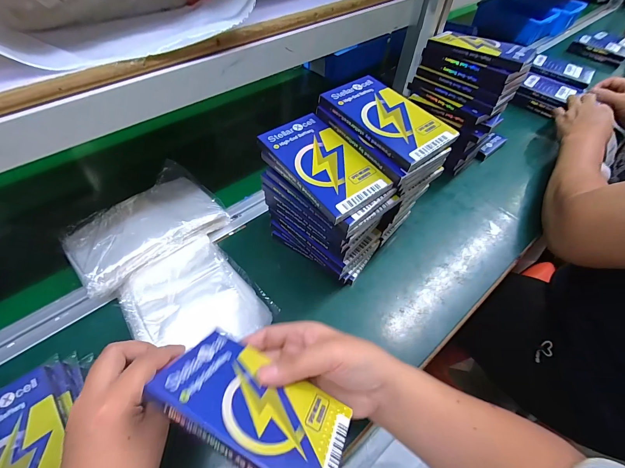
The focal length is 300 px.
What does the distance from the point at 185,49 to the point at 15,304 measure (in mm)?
376

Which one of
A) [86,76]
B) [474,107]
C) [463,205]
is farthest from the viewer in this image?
[463,205]

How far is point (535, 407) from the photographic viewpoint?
1.727ft

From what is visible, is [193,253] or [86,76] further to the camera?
[193,253]

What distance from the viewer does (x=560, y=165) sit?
0.474 metres

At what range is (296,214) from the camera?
14.27 inches

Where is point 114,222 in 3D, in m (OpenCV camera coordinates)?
(-0.259, -0.016, 0.393)

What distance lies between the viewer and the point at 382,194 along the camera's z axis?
0.305 metres

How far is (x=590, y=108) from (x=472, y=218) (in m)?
0.303

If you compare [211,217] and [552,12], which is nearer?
[211,217]

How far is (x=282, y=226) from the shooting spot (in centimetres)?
40.5

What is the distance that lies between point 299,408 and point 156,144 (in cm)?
57.4

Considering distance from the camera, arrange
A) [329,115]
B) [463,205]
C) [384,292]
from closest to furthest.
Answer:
[329,115] < [384,292] < [463,205]

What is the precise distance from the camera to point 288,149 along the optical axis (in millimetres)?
318

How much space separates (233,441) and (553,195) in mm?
501

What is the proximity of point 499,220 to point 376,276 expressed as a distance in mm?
230

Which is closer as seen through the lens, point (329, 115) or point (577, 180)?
point (329, 115)

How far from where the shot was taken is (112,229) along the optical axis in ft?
1.257

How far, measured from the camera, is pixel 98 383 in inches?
8.47

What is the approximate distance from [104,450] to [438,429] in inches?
9.56

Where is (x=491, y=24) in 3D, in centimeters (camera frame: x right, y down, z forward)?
(53.3, -62.6, 89.4)

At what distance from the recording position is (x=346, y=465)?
353 mm

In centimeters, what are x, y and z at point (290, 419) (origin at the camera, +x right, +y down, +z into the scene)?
(-1.5, 13.0, 21.0)
